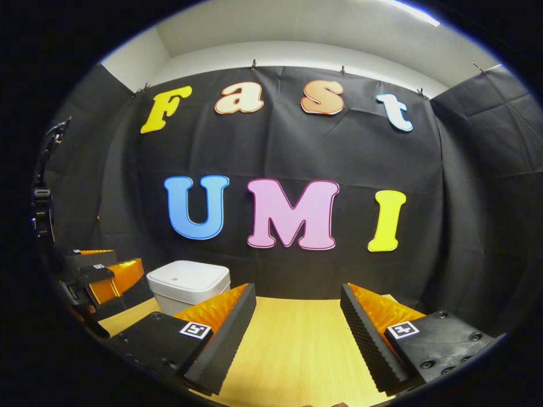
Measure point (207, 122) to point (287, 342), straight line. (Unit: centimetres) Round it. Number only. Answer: 102
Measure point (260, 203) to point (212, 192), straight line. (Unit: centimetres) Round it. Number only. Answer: 20
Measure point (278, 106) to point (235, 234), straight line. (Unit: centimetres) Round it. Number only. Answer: 64
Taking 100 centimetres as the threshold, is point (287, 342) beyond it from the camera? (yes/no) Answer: no
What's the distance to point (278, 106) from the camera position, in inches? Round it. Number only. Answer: 27
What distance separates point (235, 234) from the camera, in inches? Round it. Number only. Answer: 28
